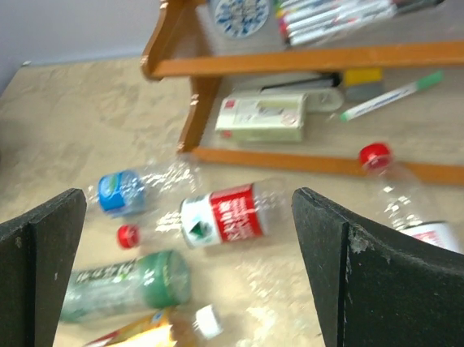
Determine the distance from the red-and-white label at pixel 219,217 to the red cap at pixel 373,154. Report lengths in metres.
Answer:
0.178 m
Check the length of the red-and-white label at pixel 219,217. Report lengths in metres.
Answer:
0.089 m
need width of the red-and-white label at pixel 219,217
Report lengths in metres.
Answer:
0.059 m
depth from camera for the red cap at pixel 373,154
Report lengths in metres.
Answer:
0.371 m
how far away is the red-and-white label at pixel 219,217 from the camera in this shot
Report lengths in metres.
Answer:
0.398 m
